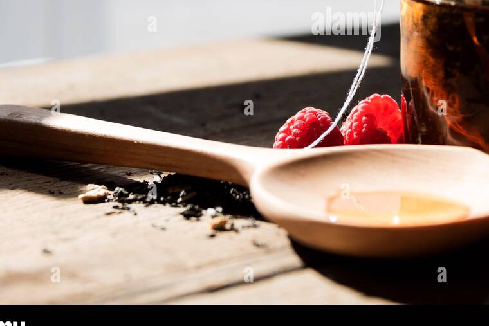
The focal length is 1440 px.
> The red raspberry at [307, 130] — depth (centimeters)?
approx. 41.5 cm
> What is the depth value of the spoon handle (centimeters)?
approx. 40.6 cm
